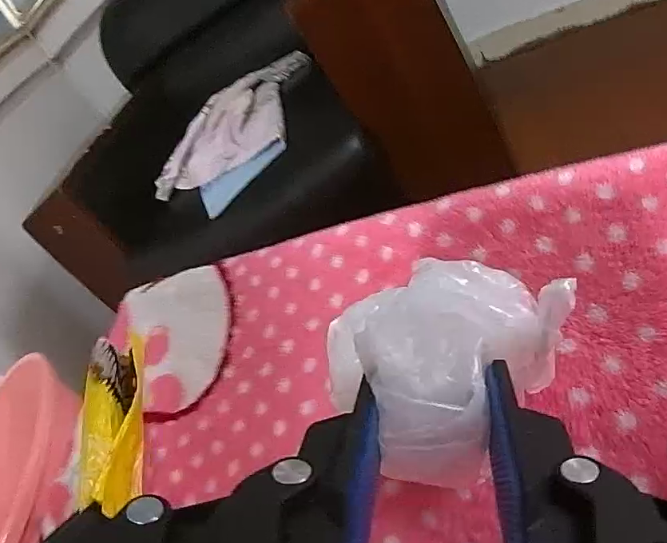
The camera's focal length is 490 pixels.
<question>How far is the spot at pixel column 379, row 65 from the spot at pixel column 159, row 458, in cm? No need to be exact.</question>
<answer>Roughly 56 centimetres in a straight line.</answer>
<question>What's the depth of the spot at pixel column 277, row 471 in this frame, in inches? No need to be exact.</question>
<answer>Its depth is about 3 inches.</answer>
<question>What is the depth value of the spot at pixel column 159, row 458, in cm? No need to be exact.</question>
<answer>Somewhere near 24 centimetres.</answer>
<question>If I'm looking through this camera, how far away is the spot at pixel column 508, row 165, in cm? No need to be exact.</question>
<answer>Somewhere near 72 centimetres.</answer>
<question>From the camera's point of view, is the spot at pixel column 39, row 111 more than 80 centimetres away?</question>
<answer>yes</answer>
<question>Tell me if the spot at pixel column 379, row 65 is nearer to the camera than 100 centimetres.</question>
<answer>yes</answer>
